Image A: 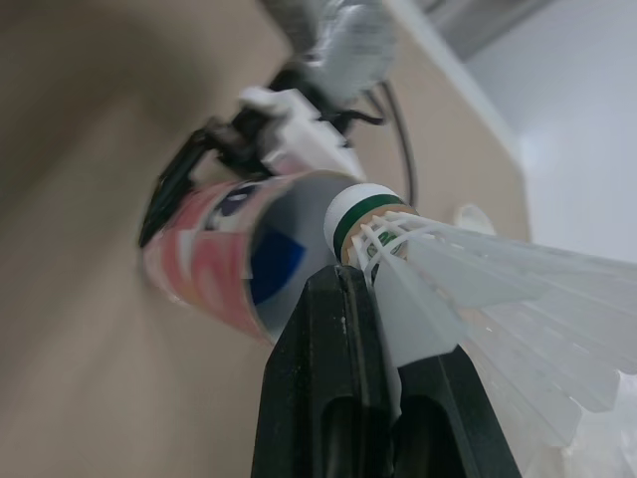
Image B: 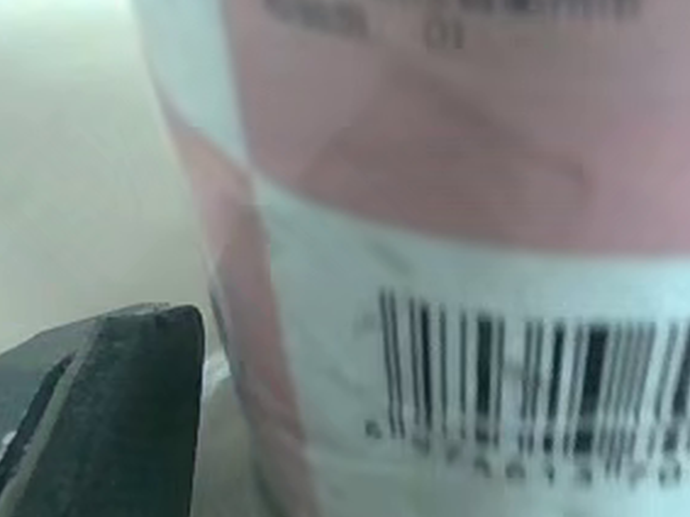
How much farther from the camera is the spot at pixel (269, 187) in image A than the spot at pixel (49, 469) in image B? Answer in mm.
73 mm

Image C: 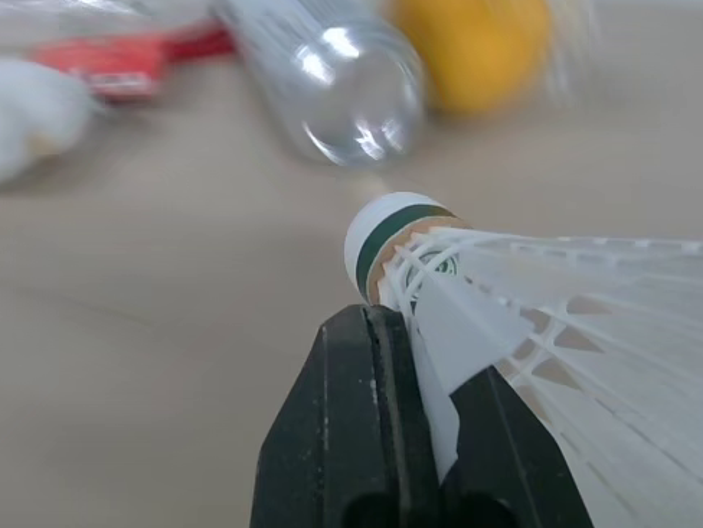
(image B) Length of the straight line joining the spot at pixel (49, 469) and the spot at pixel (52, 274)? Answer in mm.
60 mm

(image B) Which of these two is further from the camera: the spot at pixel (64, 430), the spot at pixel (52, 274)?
the spot at pixel (52, 274)

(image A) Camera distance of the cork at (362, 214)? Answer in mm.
100 mm

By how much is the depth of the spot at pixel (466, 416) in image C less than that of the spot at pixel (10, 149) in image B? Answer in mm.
78 mm

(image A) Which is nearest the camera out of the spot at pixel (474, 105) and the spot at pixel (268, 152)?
the spot at pixel (268, 152)

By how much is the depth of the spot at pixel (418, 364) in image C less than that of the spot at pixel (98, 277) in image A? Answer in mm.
148 mm

